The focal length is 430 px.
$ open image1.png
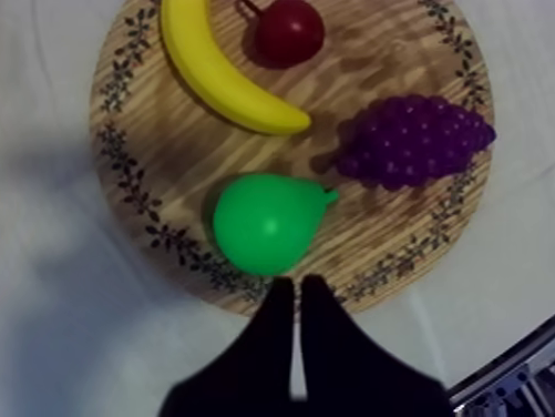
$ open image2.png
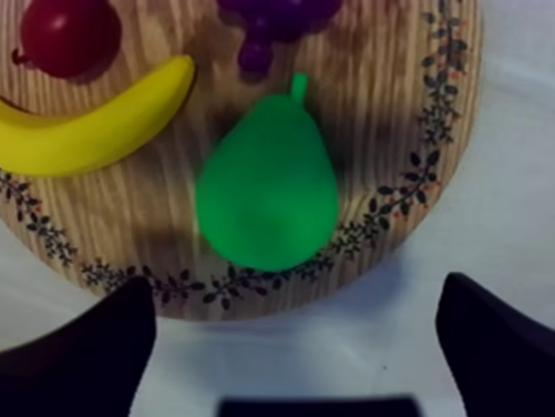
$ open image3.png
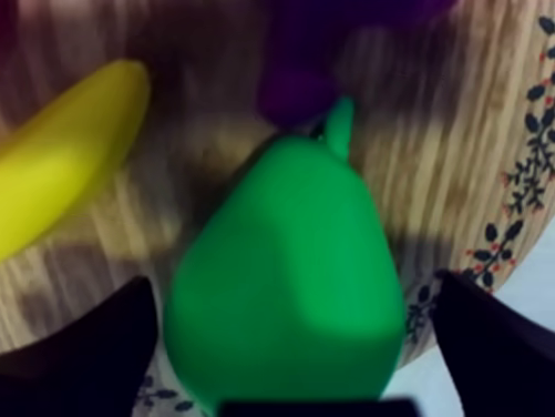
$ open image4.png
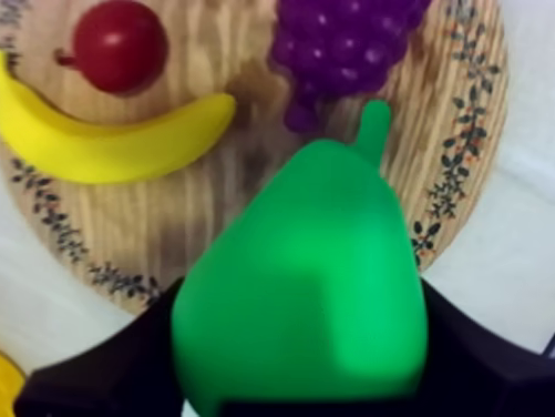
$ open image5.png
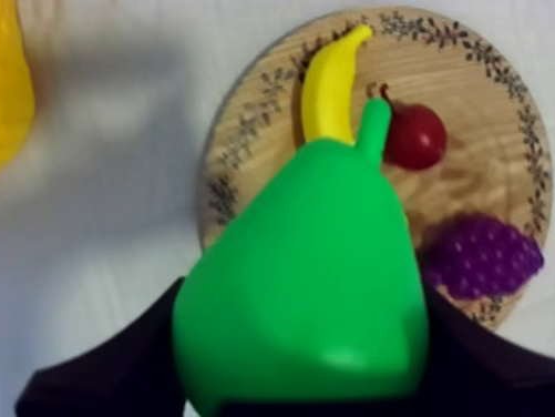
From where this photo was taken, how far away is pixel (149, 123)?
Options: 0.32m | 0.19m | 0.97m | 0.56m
0.32m
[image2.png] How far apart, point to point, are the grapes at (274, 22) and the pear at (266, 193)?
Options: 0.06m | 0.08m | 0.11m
0.08m
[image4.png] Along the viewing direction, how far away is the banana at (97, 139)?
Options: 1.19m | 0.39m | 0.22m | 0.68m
0.22m
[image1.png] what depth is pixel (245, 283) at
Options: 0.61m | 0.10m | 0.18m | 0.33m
0.33m
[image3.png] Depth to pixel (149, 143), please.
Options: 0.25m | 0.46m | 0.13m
0.13m
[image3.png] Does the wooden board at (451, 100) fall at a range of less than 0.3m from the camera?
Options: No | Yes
Yes
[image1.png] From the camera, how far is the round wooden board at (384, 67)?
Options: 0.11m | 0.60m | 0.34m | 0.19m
0.34m
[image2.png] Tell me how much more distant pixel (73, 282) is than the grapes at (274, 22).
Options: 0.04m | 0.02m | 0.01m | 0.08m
0.08m
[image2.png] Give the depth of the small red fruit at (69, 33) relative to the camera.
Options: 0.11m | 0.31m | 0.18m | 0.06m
0.18m
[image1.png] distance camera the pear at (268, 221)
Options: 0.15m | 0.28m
0.28m
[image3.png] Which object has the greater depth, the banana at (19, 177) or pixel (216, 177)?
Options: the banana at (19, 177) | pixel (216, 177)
pixel (216, 177)
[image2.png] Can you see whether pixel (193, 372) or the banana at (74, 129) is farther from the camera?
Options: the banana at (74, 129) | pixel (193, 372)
pixel (193, 372)
